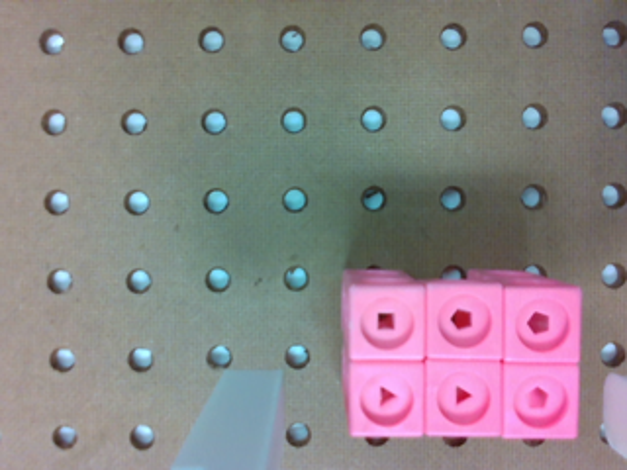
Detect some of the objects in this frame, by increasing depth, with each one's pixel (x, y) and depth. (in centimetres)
1. pink plastic cube block: [383, 312], 15.6 cm
2. pink plastic cube block: [463, 398], 15.6 cm
3. pink plastic cube block: [381, 398], 15.7 cm
4. pink plastic cube block: [541, 316], 15.7 cm
5. pink plastic cube block: [463, 316], 15.8 cm
6. pink plastic cube block: [539, 400], 15.9 cm

